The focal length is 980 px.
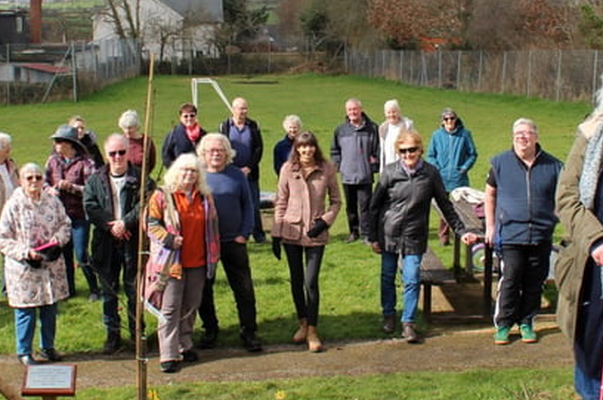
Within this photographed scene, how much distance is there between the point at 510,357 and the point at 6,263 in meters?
4.10

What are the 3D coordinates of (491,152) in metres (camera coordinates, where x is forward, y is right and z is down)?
(22.69, 4.40, -1.09)

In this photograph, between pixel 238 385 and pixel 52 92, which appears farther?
pixel 52 92

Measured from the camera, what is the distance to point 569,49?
39.9m

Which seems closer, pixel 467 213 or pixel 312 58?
pixel 467 213

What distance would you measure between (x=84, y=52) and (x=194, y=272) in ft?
137

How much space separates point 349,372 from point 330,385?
50 cm

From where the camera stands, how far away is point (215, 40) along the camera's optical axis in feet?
229

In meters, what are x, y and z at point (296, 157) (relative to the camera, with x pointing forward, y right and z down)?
(8.76, -0.05, -0.38)

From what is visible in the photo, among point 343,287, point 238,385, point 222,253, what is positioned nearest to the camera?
point 238,385

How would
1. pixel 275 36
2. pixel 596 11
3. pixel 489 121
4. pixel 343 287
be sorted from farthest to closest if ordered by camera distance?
pixel 275 36
pixel 596 11
pixel 489 121
pixel 343 287

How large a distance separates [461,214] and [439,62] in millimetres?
39765

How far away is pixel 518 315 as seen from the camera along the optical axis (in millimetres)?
8345

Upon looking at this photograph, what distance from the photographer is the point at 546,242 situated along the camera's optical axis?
26.9 ft

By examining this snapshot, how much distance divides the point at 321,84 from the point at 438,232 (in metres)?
41.9

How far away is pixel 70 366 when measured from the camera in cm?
463

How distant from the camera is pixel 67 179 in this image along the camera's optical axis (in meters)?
9.66

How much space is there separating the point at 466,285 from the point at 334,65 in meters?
55.5

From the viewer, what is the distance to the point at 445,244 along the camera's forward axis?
41.1ft

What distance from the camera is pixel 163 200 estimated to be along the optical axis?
7.72 m

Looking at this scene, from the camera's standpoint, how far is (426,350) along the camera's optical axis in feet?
26.7

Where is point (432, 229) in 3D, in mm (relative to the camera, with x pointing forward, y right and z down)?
(13611, 1821, 412)

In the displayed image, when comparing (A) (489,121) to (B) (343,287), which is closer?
(B) (343,287)
